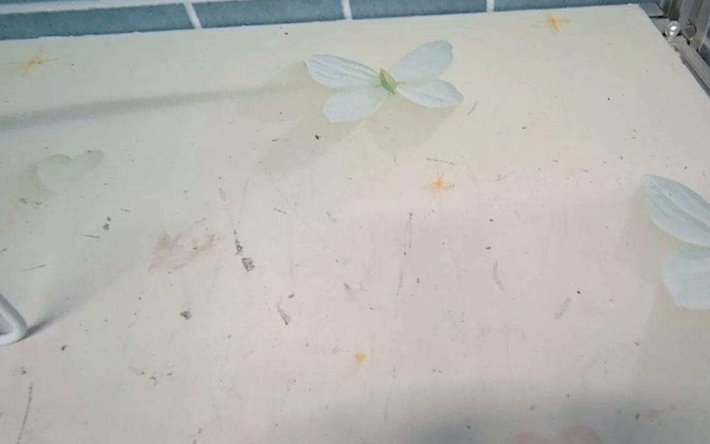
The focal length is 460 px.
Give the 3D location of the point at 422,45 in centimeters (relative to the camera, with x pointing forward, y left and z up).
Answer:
(35.3, -5.4, 12.2)

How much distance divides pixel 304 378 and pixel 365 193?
101 millimetres

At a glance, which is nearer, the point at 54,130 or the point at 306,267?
the point at 306,267

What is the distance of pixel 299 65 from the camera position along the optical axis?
0.354 metres

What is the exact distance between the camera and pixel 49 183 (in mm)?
302

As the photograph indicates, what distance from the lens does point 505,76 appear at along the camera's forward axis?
0.311 m

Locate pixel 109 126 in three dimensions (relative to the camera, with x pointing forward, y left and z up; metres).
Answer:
(0.333, 0.141, 0.051)

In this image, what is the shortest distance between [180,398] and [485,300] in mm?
127

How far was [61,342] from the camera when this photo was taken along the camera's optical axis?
0.225 metres

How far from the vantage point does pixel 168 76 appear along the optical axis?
36.6 cm

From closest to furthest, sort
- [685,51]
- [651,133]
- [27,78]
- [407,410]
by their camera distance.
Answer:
[407,410]
[651,133]
[685,51]
[27,78]

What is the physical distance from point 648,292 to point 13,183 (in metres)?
0.336

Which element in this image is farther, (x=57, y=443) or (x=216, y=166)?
(x=216, y=166)

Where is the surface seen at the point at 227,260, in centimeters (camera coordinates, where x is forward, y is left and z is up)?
(23.9, 5.6, -1.9)

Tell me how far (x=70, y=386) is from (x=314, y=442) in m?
0.102

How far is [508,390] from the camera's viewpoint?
0.165m

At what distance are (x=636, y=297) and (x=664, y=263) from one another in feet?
0.086

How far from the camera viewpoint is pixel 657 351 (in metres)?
0.161

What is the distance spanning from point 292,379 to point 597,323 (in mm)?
128

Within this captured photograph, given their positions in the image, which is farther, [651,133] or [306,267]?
[651,133]

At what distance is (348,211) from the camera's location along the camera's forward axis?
24.7 centimetres

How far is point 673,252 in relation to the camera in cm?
19.1

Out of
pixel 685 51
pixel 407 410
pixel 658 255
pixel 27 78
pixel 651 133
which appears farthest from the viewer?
pixel 27 78
